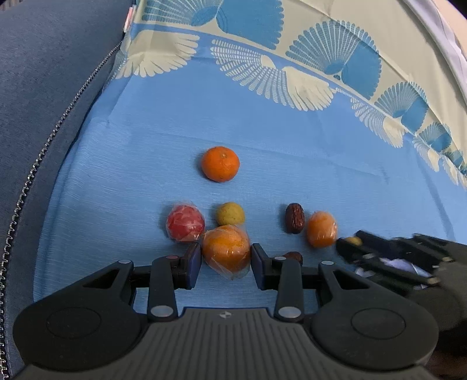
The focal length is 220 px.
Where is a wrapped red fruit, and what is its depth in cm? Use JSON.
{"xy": [185, 222], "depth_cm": 16.9}
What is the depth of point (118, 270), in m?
0.08
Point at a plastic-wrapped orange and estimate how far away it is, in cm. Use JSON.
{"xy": [226, 247], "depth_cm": 13.8}
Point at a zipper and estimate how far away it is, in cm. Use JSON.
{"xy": [59, 124], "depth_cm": 16.1}
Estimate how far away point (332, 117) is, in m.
0.36
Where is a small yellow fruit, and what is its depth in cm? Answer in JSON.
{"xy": [230, 213], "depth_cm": 18.9}
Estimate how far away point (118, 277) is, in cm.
7.6
